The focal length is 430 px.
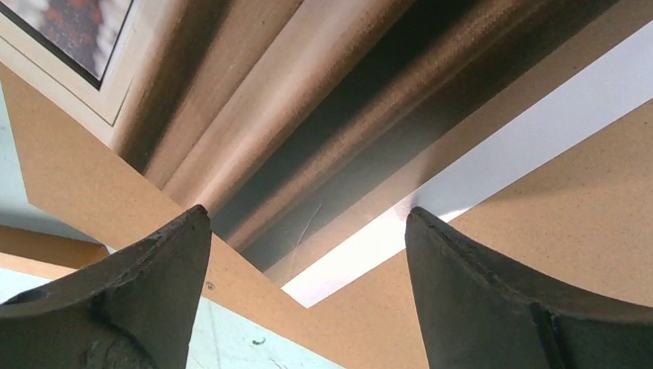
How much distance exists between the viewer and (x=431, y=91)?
0.415ft

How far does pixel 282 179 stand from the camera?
16.4 centimetres

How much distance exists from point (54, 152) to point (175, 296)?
0.454 feet

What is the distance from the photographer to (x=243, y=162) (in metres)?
0.166

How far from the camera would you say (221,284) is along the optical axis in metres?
0.216

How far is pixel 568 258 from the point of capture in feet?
0.470

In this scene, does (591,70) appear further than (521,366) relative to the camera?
Yes

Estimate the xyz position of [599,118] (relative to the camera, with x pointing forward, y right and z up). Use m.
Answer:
(0.115, 0.073, 0.018)

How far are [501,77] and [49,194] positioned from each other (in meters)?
0.227

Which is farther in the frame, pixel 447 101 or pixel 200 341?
pixel 200 341

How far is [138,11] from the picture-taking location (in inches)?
5.68

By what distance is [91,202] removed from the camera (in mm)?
214

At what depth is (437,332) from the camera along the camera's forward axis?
116 mm

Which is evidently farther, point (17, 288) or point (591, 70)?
point (17, 288)

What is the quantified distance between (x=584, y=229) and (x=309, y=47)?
0.336 ft

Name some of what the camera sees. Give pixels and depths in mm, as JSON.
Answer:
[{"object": "backing board", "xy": [600, 204], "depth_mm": 129}]

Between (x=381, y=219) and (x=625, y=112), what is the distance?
0.081 meters

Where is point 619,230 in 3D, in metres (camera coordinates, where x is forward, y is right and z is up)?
(0.132, 0.089, -0.014)
